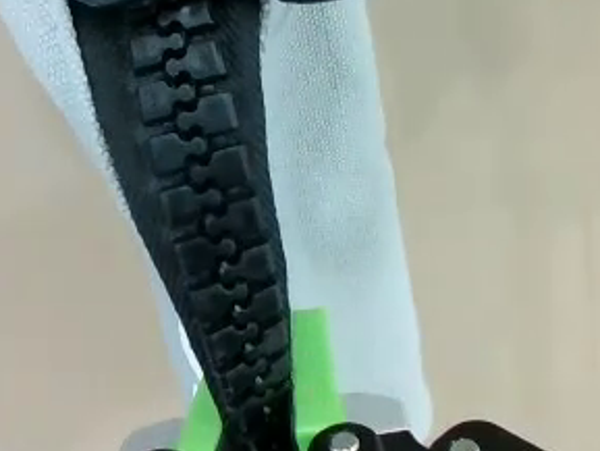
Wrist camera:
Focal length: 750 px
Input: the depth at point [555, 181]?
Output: About 40.8 centimetres
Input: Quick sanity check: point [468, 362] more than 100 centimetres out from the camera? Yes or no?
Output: No
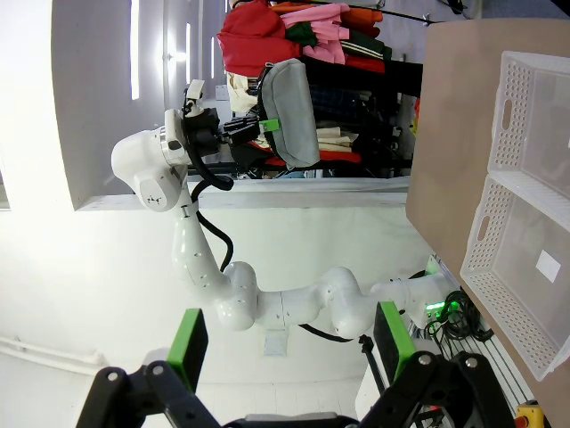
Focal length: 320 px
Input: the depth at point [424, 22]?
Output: About 201.5 centimetres
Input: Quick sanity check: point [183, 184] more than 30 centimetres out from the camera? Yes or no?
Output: Yes
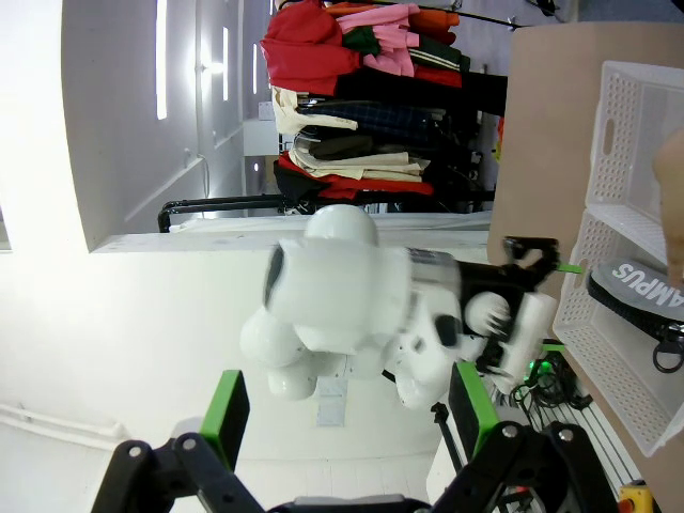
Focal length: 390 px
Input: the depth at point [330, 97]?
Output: About 169.1 centimetres
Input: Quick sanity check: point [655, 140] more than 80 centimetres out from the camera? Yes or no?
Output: No
